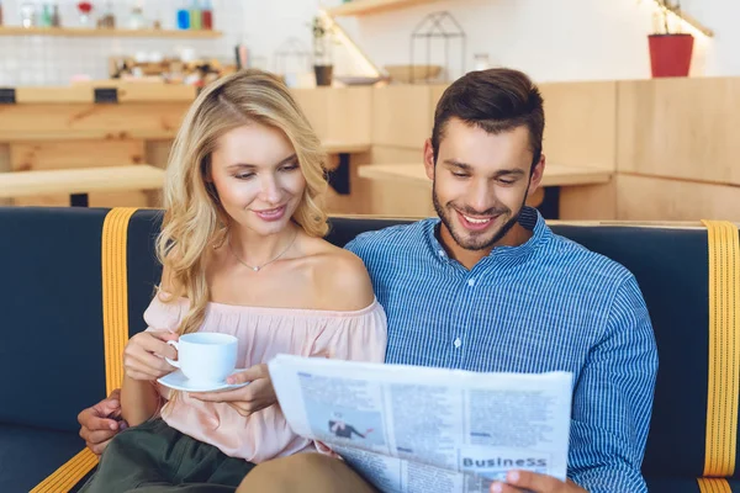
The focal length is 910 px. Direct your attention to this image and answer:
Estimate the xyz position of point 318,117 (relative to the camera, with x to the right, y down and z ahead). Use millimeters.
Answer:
(-291, -733, 5180)

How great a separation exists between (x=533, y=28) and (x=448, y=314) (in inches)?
114

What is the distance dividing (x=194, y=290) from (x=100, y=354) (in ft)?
1.03

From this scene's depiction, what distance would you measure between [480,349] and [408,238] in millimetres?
246

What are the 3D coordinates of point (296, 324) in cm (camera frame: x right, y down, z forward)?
(-12, 13, 150)

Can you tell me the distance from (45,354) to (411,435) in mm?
943

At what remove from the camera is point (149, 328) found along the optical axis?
1.53m

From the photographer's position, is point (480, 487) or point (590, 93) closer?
point (480, 487)

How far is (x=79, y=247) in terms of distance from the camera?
5.70 ft

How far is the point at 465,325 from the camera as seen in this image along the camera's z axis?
1435 millimetres

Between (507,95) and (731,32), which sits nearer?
(507,95)

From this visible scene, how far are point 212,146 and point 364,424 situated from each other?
61cm

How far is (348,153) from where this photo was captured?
4949 mm

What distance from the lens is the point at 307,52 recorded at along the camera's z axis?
700 centimetres

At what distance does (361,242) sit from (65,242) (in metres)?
0.58

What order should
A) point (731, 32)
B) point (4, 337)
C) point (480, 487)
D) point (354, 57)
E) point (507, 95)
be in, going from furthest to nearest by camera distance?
point (354, 57) > point (731, 32) > point (4, 337) > point (507, 95) > point (480, 487)

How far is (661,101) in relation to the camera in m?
2.77

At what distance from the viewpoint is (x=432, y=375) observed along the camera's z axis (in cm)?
103

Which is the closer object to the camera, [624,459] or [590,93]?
[624,459]

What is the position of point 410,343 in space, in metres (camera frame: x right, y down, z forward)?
(0.07, 0.16, 1.48)

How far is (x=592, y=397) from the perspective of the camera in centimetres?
132

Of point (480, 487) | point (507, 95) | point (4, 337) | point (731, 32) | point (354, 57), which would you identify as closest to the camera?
point (480, 487)

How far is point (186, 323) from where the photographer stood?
1513 mm
